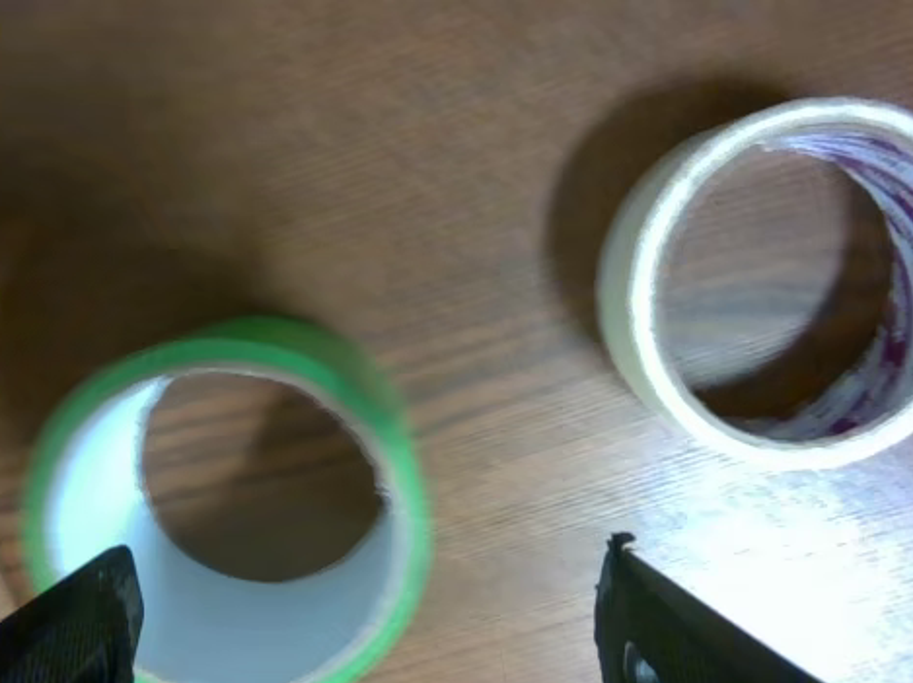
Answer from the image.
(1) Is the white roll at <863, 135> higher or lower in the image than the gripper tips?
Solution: Higher
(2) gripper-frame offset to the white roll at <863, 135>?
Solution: Right 12.0 cm / up 5.5 cm / forward 9.0 cm
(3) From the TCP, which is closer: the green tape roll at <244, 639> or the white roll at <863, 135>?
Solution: The green tape roll
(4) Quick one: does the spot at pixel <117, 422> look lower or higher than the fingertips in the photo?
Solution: Higher
